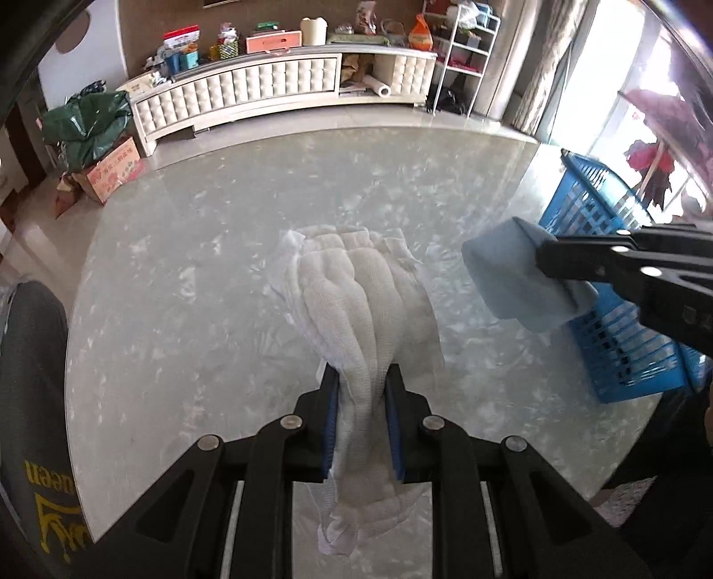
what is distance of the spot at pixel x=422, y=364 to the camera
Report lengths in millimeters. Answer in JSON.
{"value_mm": 133}
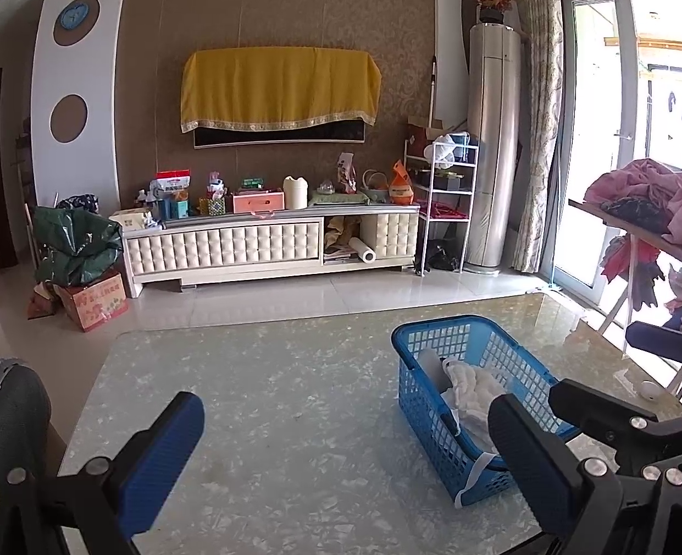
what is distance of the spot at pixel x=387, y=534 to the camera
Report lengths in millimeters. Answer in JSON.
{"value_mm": 288}
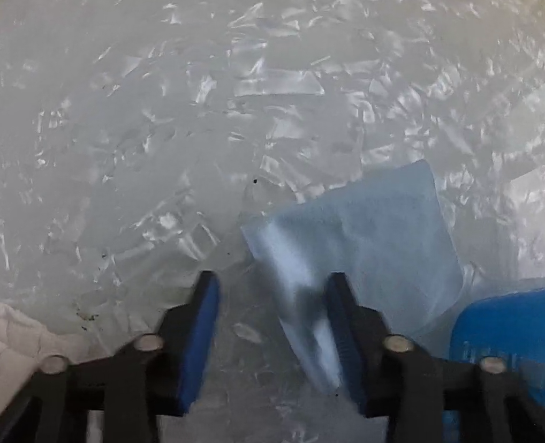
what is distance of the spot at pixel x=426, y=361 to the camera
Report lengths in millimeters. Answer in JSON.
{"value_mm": 70}
